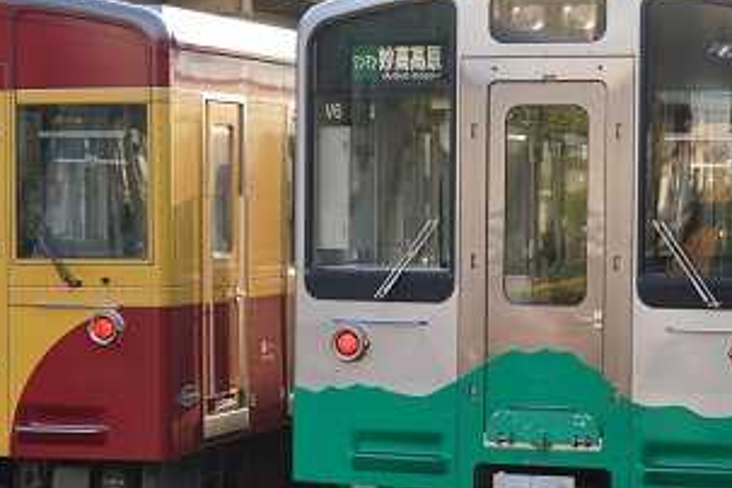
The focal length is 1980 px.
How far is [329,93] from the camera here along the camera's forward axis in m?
7.79

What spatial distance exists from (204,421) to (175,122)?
1459 millimetres

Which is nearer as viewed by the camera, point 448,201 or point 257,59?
point 448,201

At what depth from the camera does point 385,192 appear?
25.4 ft

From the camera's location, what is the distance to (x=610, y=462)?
7357 millimetres

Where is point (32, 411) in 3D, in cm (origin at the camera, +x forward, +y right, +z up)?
(901, -152, -77)

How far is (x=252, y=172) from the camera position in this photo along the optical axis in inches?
391

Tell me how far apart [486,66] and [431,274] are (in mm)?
825

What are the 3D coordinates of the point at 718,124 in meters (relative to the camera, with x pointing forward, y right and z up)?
(7.38, 1.31, 0.45)

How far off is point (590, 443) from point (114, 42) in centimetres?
300

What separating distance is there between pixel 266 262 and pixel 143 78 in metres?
1.60

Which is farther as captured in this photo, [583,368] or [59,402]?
[59,402]

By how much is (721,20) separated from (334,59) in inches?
59.5

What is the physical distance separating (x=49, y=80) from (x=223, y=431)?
1901mm

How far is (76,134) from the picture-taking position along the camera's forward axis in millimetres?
9026

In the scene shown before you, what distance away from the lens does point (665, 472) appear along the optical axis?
732 centimetres

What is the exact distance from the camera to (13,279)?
29.7 ft

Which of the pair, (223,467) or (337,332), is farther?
(223,467)

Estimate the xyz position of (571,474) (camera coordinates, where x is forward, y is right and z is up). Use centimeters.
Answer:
(746, 78, -87)

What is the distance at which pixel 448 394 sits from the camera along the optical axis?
7.57 metres

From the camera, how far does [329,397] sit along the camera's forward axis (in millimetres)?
7751
